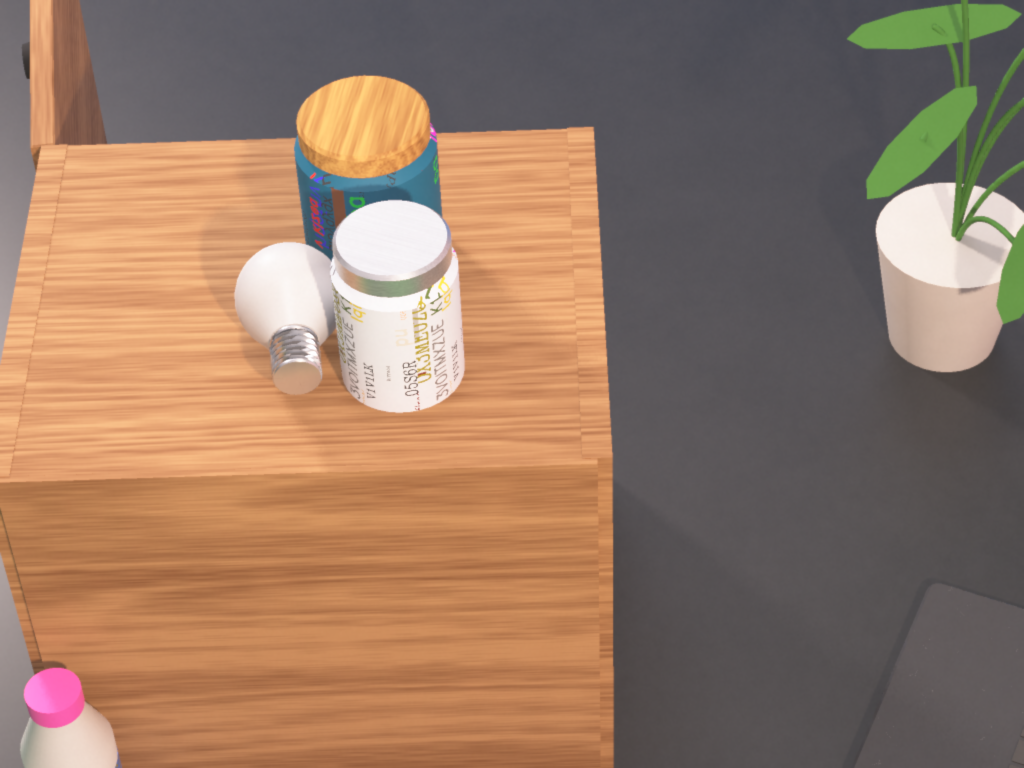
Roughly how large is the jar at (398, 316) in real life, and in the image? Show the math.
True size ≈ 10.8 cm
Edge pixels: (387, 201), (408, 411)
Apparent size = √((408 − 387)² + (411 − 201)²) = 211 px
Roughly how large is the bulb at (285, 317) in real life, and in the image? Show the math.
True size ≈ 8.0 cm
Edge pixels: (280, 243), (291, 394)
Apparent size = √((291 − 280)² + (394 − 243)²) = 151 px
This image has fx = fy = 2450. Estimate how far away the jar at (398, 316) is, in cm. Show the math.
Distance = focal length × true size ÷ apparent size = 2450 × 10.8 ÷ 211 = 125.4 cm
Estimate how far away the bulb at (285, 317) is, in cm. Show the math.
Distance = focal length × true size ÷ apparent size = 2450 × 8.0 ÷ 151 = 129.8 cm
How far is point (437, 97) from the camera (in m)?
1.877
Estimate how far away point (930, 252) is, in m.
1.602
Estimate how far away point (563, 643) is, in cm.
131.9
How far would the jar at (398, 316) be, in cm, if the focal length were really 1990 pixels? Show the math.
Distance = focal length × true size ÷ apparent size = 1990 × 10.8 ÷ 211 = 101.9 cm
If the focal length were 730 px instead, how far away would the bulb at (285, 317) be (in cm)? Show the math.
Distance = focal length × true size ÷ apparent size = 730 × 8.0 ÷ 151 = 38.7 cm
